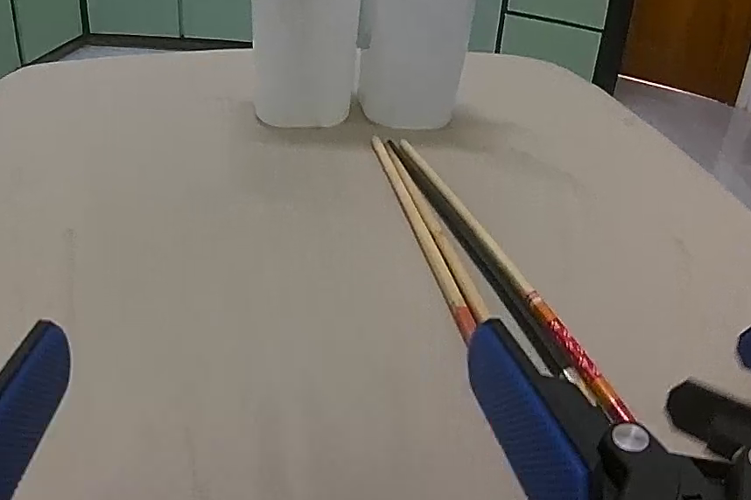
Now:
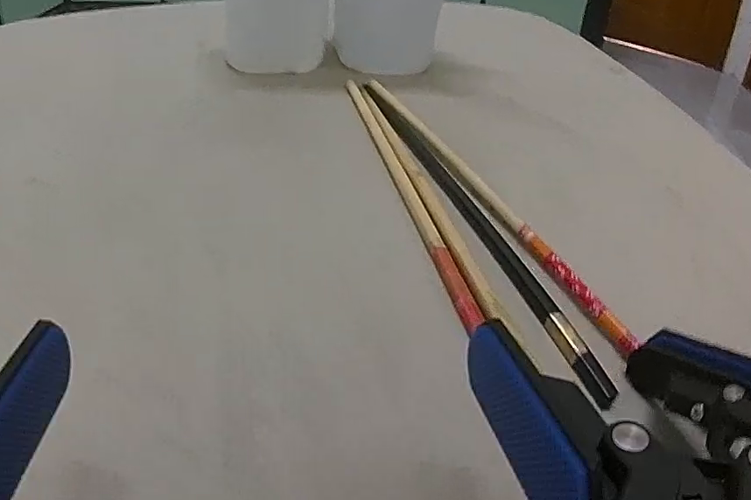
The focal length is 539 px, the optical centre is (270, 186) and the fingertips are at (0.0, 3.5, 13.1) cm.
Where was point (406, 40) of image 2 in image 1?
[429, 97]
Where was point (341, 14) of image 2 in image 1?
[367, 68]
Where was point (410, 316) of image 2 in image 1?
[433, 372]
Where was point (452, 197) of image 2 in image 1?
[474, 258]
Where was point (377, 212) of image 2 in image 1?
[398, 271]
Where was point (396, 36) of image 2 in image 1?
[420, 92]
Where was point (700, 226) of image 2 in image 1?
[706, 278]
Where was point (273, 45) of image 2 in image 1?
[301, 100]
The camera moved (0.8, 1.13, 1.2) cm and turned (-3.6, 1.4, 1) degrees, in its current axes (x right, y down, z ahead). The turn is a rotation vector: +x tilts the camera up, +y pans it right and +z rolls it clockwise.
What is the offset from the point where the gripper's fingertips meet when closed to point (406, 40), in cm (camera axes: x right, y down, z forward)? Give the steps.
Same point in image 1: (429, 97)
Lens distortion: too large to triangulate
Depth by eye ~ 33.5 cm
Right of the camera ~ 8.9 cm
Down from the camera ~ -9.5 cm
From the fingertips = (right, down, depth) - fingertips = (8.9, -9.5, 33.5) - (0.0, 3.5, 13.1) = (8.9, -13.0, 20.4) cm
Between the fingers? no
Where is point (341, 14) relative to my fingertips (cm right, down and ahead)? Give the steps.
Same point in image 1: (367, 68)
Lens distortion: too large to triangulate
Depth by eye ~ 33.6 cm
Right of the camera ~ 4.6 cm
Down from the camera ~ -11.2 cm
From the fingertips = (right, down, depth) - fingertips = (4.6, -11.2, 33.6) - (0.0, 3.5, 13.1) = (4.6, -14.7, 20.5) cm
Between the fingers? no
